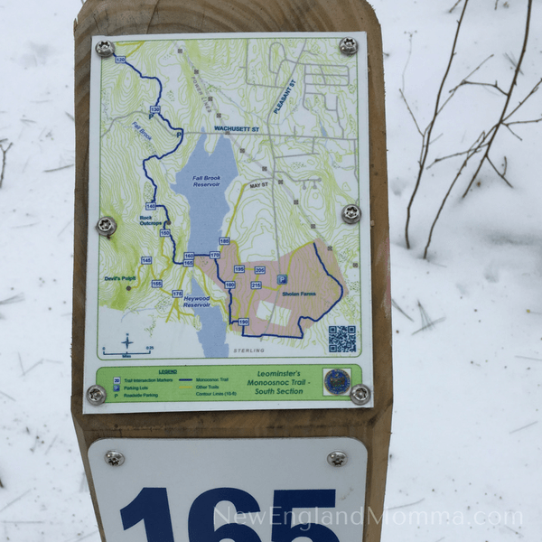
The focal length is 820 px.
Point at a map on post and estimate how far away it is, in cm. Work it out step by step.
Location: (228, 222)
Edges: (225, 409), (233, 35)
Apparent size = √((233 - 225)² + (409 - 35)²) = 374 px
Actual size ≈ 16.9 cm
Distance = focal length · actual size / apparent size = 820 · 16.9 / 374 = 37.1 cm
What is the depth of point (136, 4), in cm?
37.5
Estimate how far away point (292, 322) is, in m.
0.366
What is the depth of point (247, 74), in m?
0.371
